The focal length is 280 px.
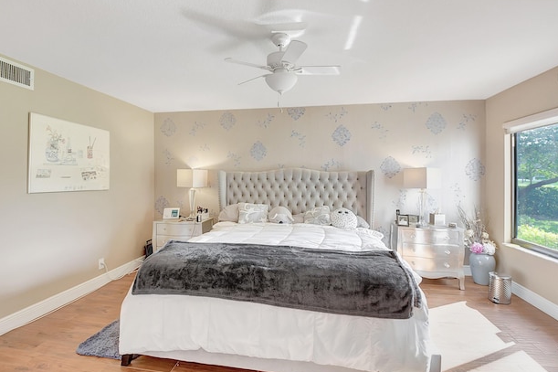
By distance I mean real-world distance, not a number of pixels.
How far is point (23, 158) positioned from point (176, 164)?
219 cm

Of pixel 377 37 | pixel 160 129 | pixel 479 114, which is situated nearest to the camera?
pixel 377 37

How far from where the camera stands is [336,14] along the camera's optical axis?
1910mm

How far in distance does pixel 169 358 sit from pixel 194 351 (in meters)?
0.29

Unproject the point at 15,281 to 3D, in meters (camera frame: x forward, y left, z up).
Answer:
(2.60, 2.51, -0.90)

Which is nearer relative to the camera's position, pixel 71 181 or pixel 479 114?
pixel 71 181

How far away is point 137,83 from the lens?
10.7 ft

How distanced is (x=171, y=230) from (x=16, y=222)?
178cm

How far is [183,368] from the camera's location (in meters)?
2.04

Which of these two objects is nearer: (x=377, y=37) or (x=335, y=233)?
(x=377, y=37)

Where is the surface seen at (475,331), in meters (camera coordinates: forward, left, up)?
(2.56, -1.81, -1.34)

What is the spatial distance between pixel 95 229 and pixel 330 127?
11.8 feet

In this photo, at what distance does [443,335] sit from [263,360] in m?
1.70

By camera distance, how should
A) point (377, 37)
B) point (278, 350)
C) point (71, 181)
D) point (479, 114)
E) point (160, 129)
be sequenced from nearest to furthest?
point (278, 350) → point (377, 37) → point (71, 181) → point (479, 114) → point (160, 129)

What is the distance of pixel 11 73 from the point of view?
2.55m

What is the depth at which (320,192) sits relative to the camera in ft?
13.8

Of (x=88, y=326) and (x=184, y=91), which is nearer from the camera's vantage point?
(x=88, y=326)

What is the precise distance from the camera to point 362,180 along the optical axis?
4.15m

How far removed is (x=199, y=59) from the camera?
264 cm

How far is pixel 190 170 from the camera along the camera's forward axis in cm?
432

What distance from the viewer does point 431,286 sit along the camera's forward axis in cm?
366

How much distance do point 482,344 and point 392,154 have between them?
8.45ft

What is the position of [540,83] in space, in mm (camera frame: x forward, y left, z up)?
(3021, -2845, 1115)
